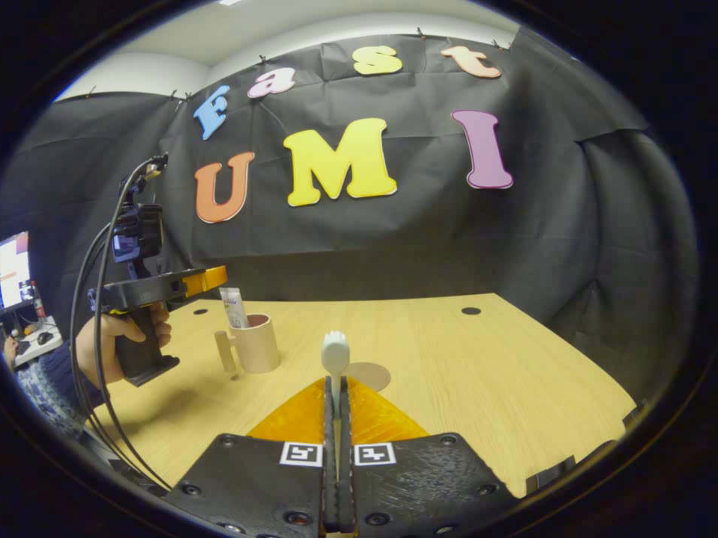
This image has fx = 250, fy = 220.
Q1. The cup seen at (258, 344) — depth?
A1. 34.4 cm

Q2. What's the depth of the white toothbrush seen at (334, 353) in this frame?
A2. 11.9 cm

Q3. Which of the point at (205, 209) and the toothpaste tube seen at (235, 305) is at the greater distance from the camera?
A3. the point at (205, 209)

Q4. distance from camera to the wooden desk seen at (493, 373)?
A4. 30.3 cm

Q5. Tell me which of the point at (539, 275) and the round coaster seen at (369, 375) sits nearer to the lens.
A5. the round coaster seen at (369, 375)

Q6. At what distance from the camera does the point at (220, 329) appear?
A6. 54.1 cm

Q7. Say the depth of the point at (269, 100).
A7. 73.9 cm

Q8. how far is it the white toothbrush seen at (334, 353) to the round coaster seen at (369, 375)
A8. 26.5 cm

